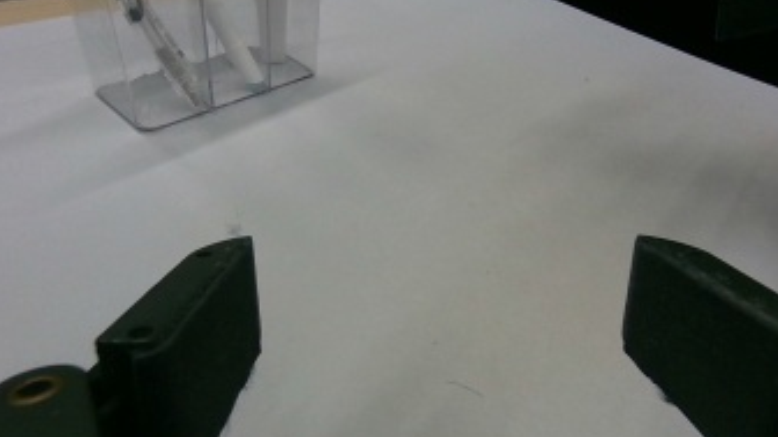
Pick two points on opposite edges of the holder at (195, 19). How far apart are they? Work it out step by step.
True size: about 13.2 cm
Edges: (79, 40), (316, 40)
Size in the image = 316 - 79 = 237 px
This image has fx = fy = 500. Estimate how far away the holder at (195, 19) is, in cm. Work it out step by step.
Distance from the camera = focal length * true size / size in the image = 500 * 13.2 / 237 = 27.8 cm
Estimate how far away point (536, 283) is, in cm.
23.5
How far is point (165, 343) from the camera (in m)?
0.063
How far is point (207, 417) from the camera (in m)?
0.072
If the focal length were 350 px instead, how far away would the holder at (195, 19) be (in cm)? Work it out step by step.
Distance from the camera = focal length * true size / size in the image = 350 * 13.2 / 237 = 19.5 cm
